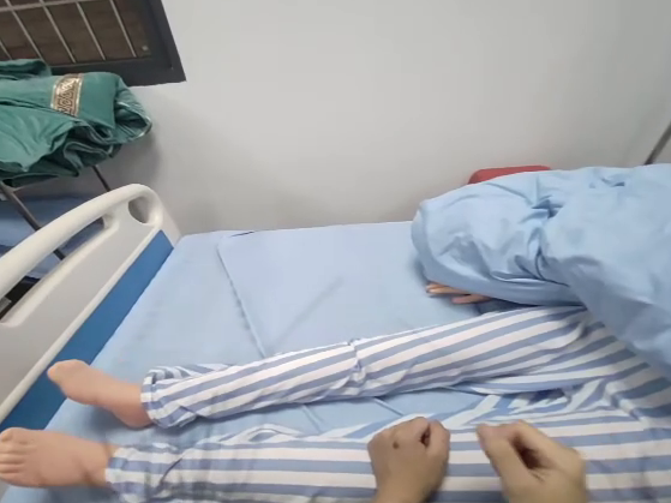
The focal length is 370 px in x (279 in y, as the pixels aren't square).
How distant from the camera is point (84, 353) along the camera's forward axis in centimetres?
63.6

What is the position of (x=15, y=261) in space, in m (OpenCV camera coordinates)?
(-0.481, 0.020, 0.523)

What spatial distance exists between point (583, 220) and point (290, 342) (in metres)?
0.533

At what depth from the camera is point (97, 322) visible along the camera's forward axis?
684 mm

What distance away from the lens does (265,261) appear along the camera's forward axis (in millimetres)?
949

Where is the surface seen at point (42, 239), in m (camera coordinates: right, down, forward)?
(-0.481, -0.025, 0.578)

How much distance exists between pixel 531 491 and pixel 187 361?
56.5cm

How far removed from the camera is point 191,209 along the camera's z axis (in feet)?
5.379

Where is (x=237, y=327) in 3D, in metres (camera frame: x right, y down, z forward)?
(-0.202, 0.203, 0.729)

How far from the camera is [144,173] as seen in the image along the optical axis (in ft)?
4.636

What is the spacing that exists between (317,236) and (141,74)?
36.85 inches

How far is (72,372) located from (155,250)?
54.2 centimetres

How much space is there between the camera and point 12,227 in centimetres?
132.7

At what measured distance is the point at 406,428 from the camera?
1.303 feet

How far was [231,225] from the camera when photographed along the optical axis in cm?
156.6

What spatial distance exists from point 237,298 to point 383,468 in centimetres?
54.0

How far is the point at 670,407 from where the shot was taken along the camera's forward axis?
450mm

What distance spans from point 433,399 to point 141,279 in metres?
0.727
